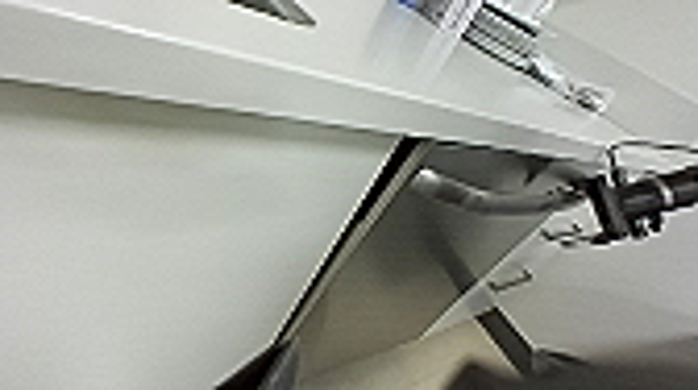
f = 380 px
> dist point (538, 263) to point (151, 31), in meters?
roughly 1.37 meters
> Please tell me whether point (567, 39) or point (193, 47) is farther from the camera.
That would be point (567, 39).
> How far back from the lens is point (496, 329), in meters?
Roughly 1.50 meters from the viewpoint.
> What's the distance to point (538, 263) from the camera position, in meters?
It's roughly 1.30 meters from the lens.
